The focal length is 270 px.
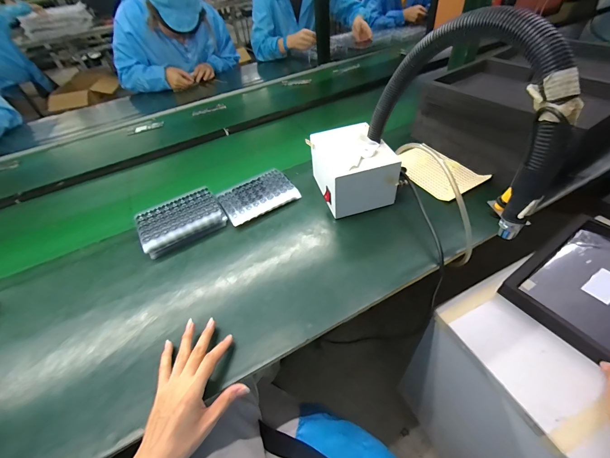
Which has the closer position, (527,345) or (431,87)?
(527,345)

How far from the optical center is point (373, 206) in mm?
528

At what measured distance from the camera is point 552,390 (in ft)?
1.376

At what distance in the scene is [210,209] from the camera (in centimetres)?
55.2

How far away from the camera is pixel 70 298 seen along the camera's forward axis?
1.584ft

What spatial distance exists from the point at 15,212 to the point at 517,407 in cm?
114.1

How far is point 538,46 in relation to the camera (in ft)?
0.869

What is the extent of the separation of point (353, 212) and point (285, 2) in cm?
137.9

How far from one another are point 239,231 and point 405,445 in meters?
0.871

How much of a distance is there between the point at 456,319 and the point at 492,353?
0.073 m

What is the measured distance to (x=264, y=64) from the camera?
4.927ft

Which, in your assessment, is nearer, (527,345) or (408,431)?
(527,345)

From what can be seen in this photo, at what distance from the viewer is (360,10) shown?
127.9 cm

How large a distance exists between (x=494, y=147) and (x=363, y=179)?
0.310m

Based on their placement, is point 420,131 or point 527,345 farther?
point 420,131

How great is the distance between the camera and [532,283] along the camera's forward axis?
527 mm

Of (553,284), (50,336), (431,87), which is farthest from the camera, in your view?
(431,87)

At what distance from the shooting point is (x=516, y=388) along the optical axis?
428 millimetres

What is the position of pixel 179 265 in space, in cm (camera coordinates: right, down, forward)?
(-23.5, 6.8, 51.4)

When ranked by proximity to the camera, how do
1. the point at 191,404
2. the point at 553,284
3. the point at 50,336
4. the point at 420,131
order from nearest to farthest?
1. the point at 191,404
2. the point at 50,336
3. the point at 553,284
4. the point at 420,131

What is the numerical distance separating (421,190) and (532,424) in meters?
0.415

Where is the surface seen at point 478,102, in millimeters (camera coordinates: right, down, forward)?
(348, -253, 550)

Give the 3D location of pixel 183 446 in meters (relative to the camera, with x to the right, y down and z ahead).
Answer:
(-0.133, 0.238, 0.301)
